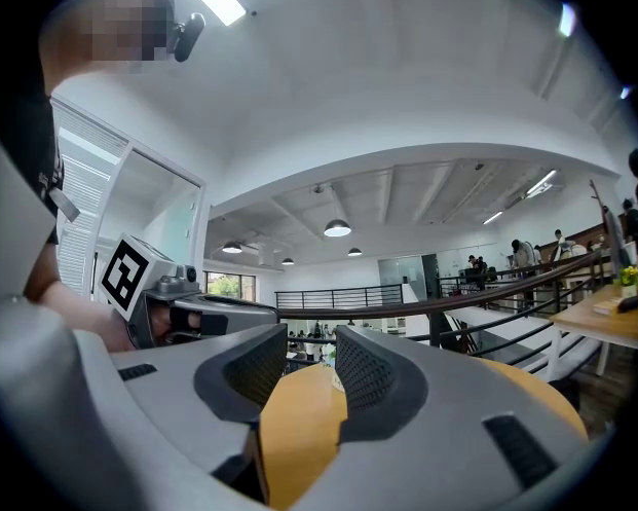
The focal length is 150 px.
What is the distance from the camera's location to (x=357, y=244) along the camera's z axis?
21.903 feet

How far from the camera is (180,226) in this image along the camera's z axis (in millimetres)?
1268

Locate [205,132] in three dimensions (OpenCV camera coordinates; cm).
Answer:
(-142.9, -155.6, 136.4)

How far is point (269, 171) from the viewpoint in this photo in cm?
140.7

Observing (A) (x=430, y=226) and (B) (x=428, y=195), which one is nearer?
(B) (x=428, y=195)

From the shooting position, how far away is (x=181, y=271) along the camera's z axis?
0.149m

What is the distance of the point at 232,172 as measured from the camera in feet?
5.417

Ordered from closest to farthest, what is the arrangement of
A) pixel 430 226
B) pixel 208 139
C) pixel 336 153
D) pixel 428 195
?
pixel 336 153 < pixel 208 139 < pixel 428 195 < pixel 430 226

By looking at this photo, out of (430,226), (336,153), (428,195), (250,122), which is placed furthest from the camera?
(430,226)

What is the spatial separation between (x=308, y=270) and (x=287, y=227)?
2.384 meters

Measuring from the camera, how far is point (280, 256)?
296.90 inches

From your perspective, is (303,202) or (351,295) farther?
(351,295)

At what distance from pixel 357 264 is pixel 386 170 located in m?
4.121

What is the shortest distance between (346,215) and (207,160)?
15.498 ft

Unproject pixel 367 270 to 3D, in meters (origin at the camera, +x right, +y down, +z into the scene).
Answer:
(2.041, 0.656, 6.403)

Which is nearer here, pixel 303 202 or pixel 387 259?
pixel 303 202

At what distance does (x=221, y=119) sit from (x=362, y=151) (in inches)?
77.95

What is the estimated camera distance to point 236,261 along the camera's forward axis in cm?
526.3

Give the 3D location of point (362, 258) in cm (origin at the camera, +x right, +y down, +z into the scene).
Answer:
(185.6, 13.6, 655.0)

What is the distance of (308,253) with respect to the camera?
7.182 m

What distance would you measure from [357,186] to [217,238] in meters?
4.508

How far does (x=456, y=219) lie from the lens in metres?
5.273

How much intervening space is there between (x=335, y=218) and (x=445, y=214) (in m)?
4.534
